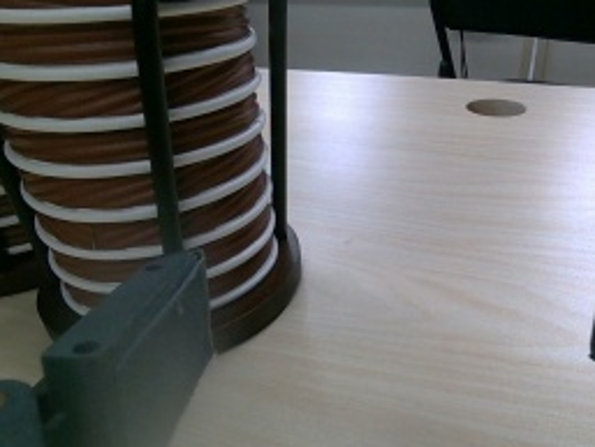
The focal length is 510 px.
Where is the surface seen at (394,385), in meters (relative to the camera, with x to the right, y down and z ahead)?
(0.034, 0.056, 0.169)

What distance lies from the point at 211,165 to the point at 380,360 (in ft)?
0.296

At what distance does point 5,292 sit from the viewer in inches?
9.32

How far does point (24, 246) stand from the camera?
0.786 ft

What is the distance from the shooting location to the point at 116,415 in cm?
7.0

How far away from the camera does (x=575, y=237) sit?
23.6 cm

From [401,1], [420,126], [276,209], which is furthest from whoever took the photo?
[401,1]

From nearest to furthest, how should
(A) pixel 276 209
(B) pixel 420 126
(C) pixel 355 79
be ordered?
1. (A) pixel 276 209
2. (B) pixel 420 126
3. (C) pixel 355 79

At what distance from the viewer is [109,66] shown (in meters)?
0.144

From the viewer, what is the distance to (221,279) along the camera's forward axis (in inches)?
7.44

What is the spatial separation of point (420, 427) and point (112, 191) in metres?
0.121

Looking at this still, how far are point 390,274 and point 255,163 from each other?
8.0 cm

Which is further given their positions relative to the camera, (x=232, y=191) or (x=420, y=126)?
(x=420, y=126)

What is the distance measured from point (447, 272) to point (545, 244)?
0.055 m

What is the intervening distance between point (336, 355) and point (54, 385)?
127mm

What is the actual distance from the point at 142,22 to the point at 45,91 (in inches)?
1.49

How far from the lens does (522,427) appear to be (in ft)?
0.485

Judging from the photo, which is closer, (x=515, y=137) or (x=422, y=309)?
(x=422, y=309)

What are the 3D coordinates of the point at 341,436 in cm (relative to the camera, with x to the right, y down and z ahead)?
(1.4, 6.6, 15.4)

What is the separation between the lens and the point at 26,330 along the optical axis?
0.707 ft

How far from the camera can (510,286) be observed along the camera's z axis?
208mm

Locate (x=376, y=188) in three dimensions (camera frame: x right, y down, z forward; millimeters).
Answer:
(48, -21, 299)

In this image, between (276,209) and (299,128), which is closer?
(276,209)
